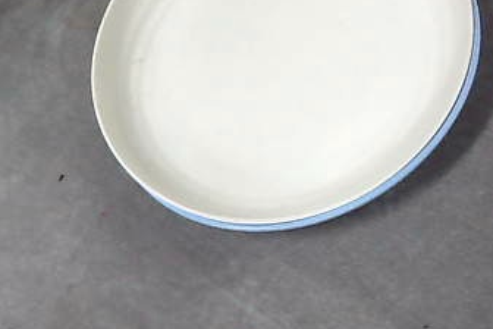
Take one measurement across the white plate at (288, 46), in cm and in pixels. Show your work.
True size ≈ 20.6 cm
Edge pixels: (93, 65), (474, 65)
Size in the image = 474 − 93 = 381 px
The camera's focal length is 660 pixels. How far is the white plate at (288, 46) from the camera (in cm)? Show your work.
Distance = focal length × true size / size in the image = 660 × 20.6 / 381 = 35.7 cm
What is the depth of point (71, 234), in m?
0.399
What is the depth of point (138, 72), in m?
0.406
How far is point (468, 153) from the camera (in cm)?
32.5
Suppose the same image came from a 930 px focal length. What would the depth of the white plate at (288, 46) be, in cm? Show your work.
Distance = focal length × true size / size in the image = 930 × 20.6 / 381 = 50.3 cm
